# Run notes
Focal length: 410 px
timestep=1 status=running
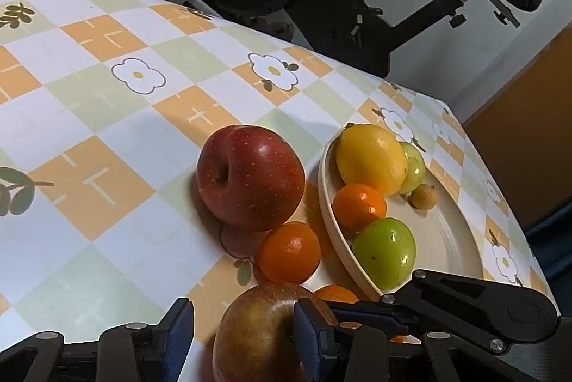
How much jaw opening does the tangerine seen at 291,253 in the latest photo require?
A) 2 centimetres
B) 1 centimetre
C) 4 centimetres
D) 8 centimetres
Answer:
C
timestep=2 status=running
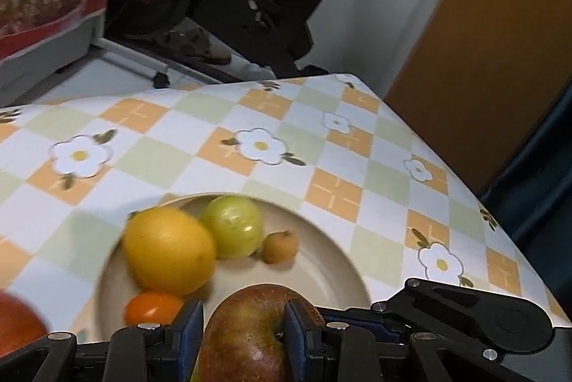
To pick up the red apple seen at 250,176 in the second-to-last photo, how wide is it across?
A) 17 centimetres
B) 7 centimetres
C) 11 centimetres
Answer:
B
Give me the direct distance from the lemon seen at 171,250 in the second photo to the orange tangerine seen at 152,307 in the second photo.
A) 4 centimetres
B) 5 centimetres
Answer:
A
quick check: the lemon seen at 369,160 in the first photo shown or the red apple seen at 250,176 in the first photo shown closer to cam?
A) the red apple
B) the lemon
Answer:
A
